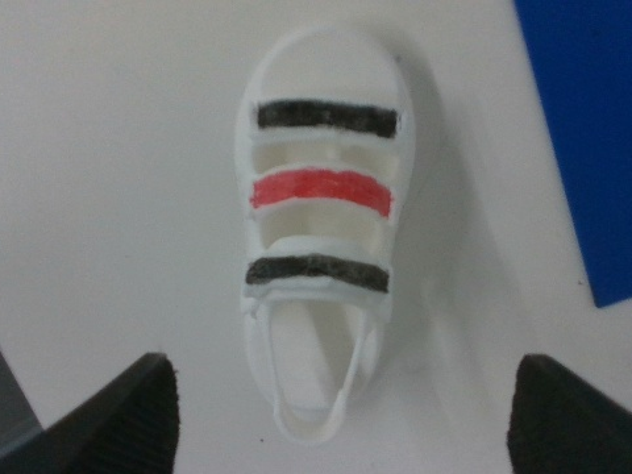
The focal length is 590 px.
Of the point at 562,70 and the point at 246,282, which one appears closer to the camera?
the point at 246,282

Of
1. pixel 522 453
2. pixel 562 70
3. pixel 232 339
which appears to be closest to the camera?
pixel 522 453

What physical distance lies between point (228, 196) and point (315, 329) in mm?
55

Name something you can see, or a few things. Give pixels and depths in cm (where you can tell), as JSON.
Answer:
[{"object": "white table", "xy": [92, 198], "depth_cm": 20.8}, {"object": "white shoe", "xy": [321, 224]}]

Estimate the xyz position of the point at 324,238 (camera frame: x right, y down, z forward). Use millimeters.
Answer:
(2, 0, 148)

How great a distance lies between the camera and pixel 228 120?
0.20 meters

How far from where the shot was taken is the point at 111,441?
0.08m

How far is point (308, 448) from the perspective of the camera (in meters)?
0.22

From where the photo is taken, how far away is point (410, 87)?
0.20 metres

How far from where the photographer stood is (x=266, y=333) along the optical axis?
0.15m

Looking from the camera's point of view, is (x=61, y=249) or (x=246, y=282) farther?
(x=61, y=249)

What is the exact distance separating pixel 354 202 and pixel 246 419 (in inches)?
4.37

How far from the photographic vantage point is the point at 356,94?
0.16 metres

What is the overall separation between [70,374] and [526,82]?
190mm

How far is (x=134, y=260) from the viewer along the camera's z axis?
21.2cm

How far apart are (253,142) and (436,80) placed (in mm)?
76

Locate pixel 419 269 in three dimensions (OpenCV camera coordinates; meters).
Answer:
(0.036, 0.011, 0.209)

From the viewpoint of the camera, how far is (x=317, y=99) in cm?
15.3
